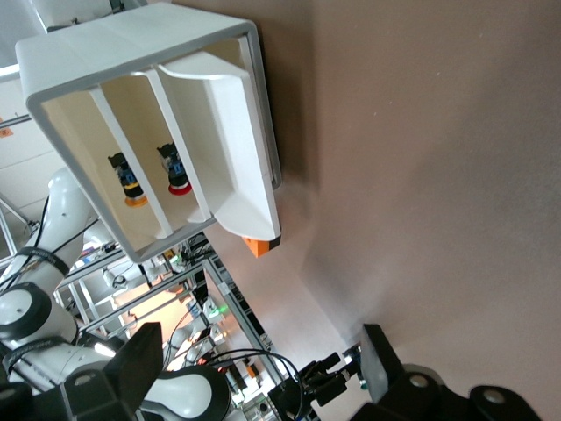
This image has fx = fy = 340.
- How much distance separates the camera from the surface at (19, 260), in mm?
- Its depth is about 625 millimeters.
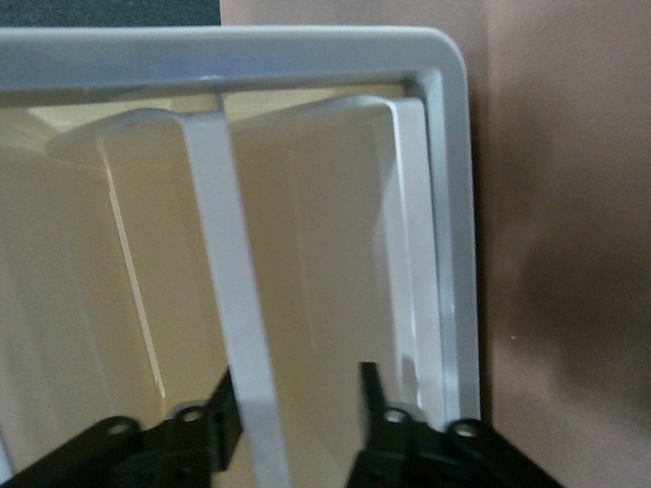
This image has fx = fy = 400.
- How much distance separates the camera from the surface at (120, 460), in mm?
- Its depth is about 103 millimeters.
